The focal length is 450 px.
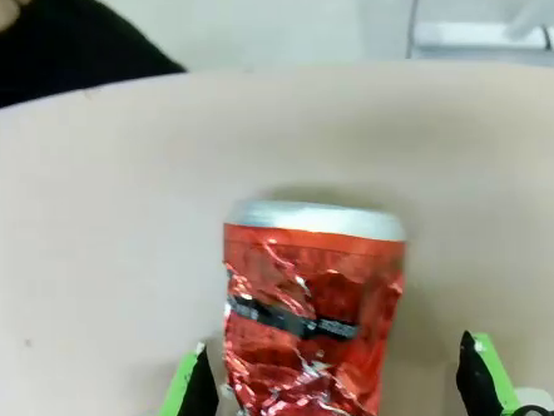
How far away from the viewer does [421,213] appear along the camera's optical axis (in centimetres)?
15.1

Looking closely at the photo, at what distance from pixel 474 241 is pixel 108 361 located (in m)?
0.143

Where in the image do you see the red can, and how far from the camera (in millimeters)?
(311, 365), 112 millimeters

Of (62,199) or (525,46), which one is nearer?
(62,199)

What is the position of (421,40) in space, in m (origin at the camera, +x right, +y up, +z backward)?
(0.327, 0.395, -0.979)

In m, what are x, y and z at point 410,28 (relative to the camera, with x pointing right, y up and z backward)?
(0.312, 0.440, -1.015)

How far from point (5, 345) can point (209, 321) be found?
9.6 cm

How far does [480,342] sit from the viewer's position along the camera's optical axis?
0.394 feet

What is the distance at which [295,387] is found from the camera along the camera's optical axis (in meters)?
0.113

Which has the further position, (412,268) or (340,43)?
(340,43)

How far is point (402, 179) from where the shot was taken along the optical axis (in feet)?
0.498

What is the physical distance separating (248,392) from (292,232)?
4.7 centimetres

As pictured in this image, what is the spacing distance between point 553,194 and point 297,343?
10.9cm

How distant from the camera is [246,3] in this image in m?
1.063

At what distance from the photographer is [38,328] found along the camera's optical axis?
0.165 metres

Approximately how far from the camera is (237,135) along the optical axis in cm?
15.8

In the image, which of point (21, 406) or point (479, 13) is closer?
point (21, 406)

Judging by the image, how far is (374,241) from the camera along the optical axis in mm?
109
